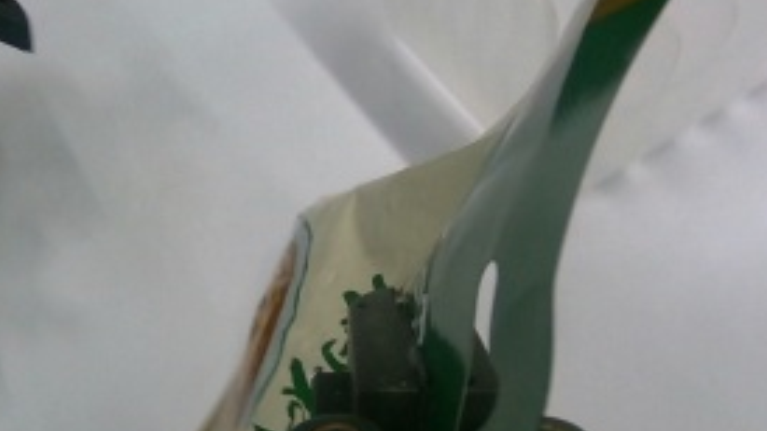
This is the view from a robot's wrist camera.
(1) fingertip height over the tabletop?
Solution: The tips are 9.6 centimeters up.
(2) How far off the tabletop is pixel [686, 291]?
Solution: Its height is 0.0 centimeters.
